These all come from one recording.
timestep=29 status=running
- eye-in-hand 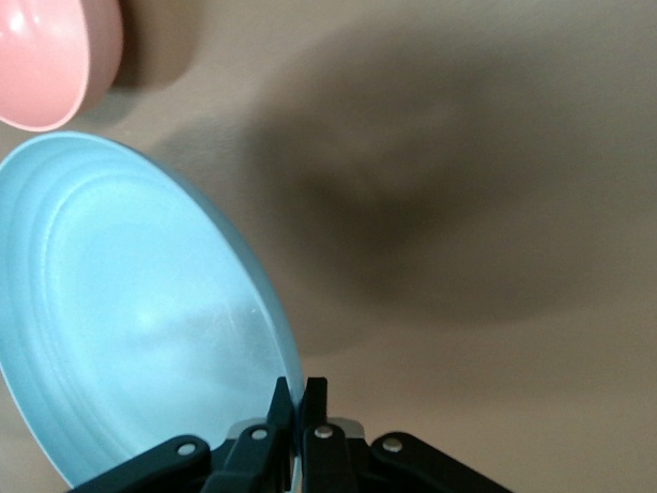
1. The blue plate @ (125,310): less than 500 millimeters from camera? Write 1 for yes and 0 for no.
1
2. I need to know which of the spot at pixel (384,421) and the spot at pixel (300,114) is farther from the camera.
That would be the spot at pixel (384,421).
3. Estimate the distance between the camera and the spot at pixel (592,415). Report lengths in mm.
Its depth is about 280 millimeters.
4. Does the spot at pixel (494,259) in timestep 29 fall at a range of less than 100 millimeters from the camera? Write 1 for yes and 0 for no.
0
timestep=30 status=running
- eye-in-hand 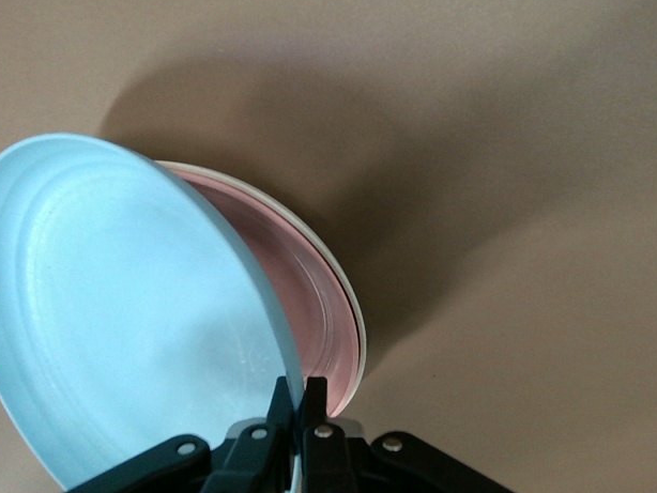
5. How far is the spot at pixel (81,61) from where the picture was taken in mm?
It's about 204 millimeters away.
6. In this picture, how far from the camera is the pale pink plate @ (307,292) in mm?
Somewhere near 213 millimeters.
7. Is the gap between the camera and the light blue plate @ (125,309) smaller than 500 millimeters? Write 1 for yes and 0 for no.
1
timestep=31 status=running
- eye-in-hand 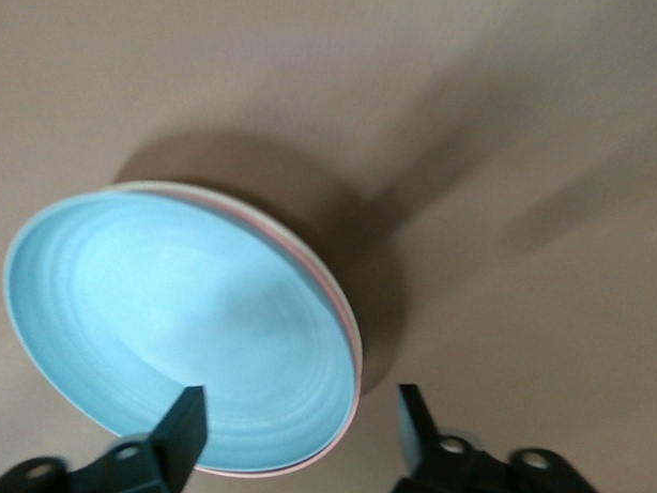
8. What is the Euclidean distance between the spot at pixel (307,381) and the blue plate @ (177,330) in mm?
Just about 83 millimeters.
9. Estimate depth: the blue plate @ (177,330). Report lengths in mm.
244 millimeters, roughly.
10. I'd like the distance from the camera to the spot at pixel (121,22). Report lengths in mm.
Estimated at 193 millimeters.
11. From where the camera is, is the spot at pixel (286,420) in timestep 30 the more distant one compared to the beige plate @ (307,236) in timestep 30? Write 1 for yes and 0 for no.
0
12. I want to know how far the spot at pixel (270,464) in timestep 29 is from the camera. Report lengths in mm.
I'd say 103 millimeters.
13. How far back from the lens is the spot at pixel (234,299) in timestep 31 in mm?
It's 224 millimeters away.
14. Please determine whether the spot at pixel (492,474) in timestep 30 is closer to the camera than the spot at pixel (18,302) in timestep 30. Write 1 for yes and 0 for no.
0
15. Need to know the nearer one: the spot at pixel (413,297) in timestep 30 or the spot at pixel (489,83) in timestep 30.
Pretty sure it's the spot at pixel (489,83) in timestep 30.
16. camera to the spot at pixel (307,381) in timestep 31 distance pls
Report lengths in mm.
It's roughly 237 millimeters from the lens.
